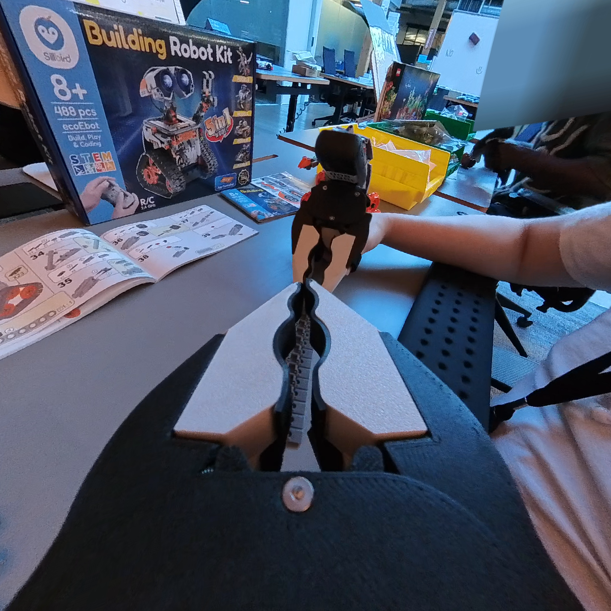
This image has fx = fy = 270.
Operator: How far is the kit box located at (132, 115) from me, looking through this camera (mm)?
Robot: 351 millimetres.
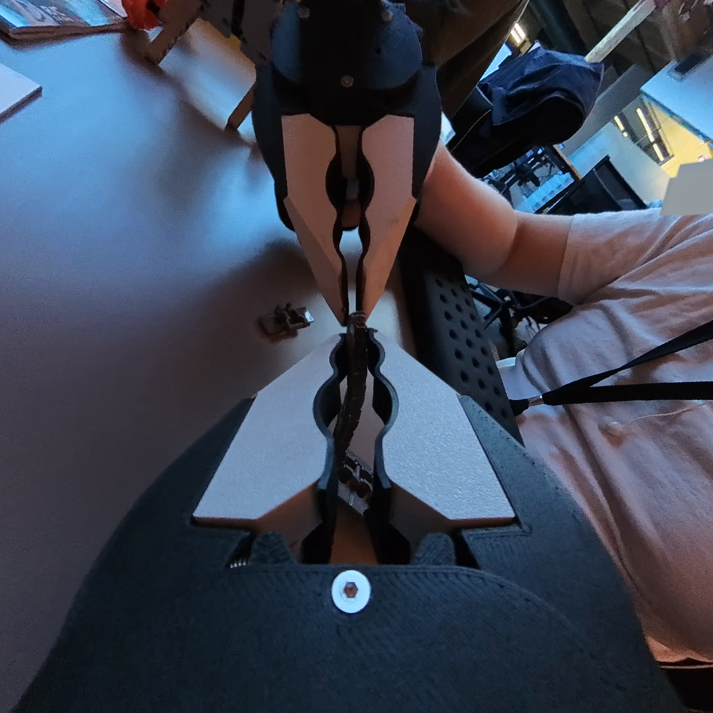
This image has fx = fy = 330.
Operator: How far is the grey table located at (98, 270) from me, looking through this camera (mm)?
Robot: 150 millimetres.
